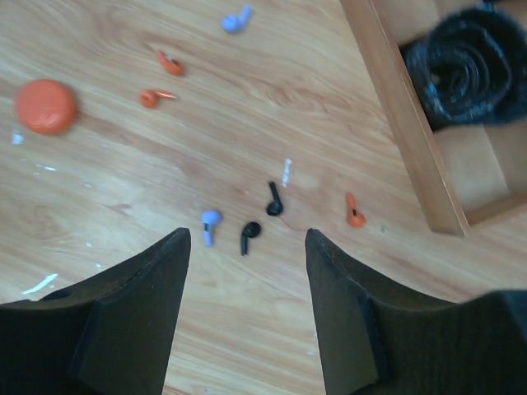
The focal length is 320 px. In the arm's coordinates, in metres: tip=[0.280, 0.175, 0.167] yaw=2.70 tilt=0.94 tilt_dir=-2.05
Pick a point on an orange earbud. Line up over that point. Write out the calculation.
Orange earbud: pixel (173, 66)
Where the gripper would land: (246, 227)
Gap right in the image ≈ -0.069 m
Gap up in the image ≈ 0.149 m
Image right, in the arm's axes = (cos(yaw), sin(yaw)) = (cos(2.70), sin(2.70)) = (-0.904, 0.427)
Image up, in the arm's axes = (-sin(yaw), cos(yaw)) = (-0.427, -0.904)
Move = gap right × image right + gap up × image up = -0.069 × (-0.904, 0.427) + 0.149 × (-0.427, -0.904) = (-0.001, -0.164) m
Goal = tip + move = (0.280, 0.175) + (-0.001, -0.164) = (0.279, 0.011) m
Distance to move = √((-0.001)² + (-0.164)²) = 0.164 m
Already lined up (within 0.02 m)? 0.164 ≥ 0.02, so no
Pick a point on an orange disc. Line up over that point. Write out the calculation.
Orange disc: pixel (46, 104)
Where the gripper would land: (246, 227)
Gap right in the image ≈ -0.177 m
Gap up in the image ≈ 0.108 m
Image right, in the arm's axes = (cos(yaw), sin(yaw)) = (cos(2.70), sin(2.70)) = (-0.904, 0.427)
Image up, in the arm's axes = (-sin(yaw), cos(yaw)) = (-0.427, -0.904)
Move = gap right × image right + gap up × image up = -0.177 × (-0.904, 0.427) + 0.108 × (-0.427, -0.904) = (0.114, -0.173) m
Goal = tip + move = (0.280, 0.175) + (0.114, -0.173) = (0.394, 0.002) m
Distance to move = √(0.114² + (-0.173)²) = 0.207 m
Already lined up (within 0.02 m)? 0.207 ≥ 0.02, so no
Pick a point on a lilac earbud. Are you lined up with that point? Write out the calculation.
Lilac earbud: pixel (211, 217)
Where the gripper would land: (246, 227)
Gap right in the image ≈ -0.032 m
Gap up in the image ≈ 0.009 m
Image right, in the arm's axes = (cos(yaw), sin(yaw)) = (cos(2.70), sin(2.70)) = (-0.904, 0.427)
Image up, in the arm's axes = (-sin(yaw), cos(yaw)) = (-0.427, -0.904)
Move = gap right × image right + gap up × image up = -0.032 × (-0.904, 0.427) + 0.009 × (-0.427, -0.904) = (0.025, -0.022) m
Goal = tip + move = (0.280, 0.175) + (0.025, -0.022) = (0.305, 0.153) m
Distance to move = √(0.025² + (-0.022)²) = 0.033 m
Lined up (within 0.02 m)? 0.033 ≥ 0.02, so no
